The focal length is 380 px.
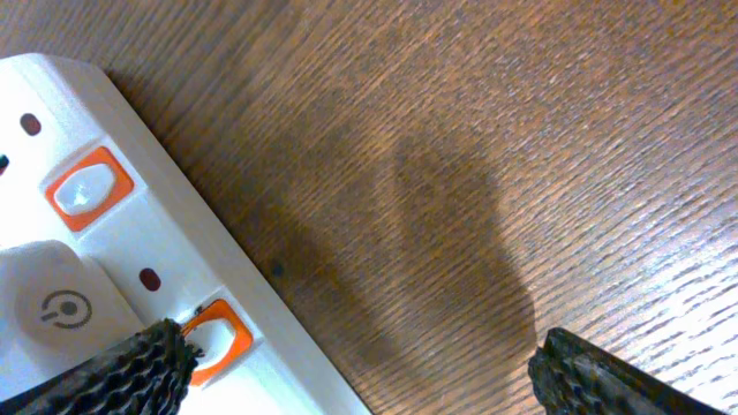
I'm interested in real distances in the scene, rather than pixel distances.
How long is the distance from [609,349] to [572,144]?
5.7cm

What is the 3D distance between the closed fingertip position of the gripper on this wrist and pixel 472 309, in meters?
0.034

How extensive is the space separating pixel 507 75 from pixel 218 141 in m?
0.089

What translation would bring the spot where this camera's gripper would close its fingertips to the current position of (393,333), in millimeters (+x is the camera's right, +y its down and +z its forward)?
(9, 5, 21)

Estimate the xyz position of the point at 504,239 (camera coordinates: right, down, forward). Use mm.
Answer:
(38, 9, 104)

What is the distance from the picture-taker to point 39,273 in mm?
80

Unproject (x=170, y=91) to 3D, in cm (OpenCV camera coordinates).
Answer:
(-6.4, -3.8, 12.2)

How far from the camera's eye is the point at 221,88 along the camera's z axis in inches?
4.64

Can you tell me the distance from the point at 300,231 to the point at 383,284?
0.031 meters

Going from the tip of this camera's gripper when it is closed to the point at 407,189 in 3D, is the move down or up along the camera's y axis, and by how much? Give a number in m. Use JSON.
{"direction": "up", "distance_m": 0.040}

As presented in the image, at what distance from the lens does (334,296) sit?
4.67 inches

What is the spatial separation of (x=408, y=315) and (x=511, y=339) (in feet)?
0.098

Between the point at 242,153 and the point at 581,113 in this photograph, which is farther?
the point at 242,153

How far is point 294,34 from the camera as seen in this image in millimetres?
110

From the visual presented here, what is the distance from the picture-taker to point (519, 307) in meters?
0.105

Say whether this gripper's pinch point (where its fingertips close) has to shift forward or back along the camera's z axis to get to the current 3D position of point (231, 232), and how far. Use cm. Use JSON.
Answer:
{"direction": "forward", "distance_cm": 2.9}

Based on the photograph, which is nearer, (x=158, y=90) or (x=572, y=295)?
(x=572, y=295)

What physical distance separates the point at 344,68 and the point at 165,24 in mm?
62

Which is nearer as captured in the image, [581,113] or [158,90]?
[581,113]

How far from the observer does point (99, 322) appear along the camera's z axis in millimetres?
85

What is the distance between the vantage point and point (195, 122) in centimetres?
12.1

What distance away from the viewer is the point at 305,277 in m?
0.120

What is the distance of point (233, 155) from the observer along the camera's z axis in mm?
120

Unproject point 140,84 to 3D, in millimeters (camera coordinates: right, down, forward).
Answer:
(-75, -41, 124)
